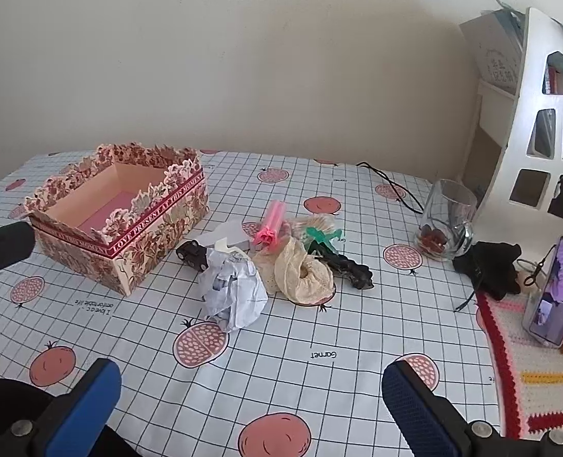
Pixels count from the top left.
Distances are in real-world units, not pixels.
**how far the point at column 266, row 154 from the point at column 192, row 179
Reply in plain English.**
Roughly 0.320 metres in a straight line.

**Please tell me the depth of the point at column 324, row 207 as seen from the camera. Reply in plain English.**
Maybe 0.593 metres.

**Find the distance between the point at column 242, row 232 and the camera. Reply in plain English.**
It's roughly 0.481 metres from the lens.

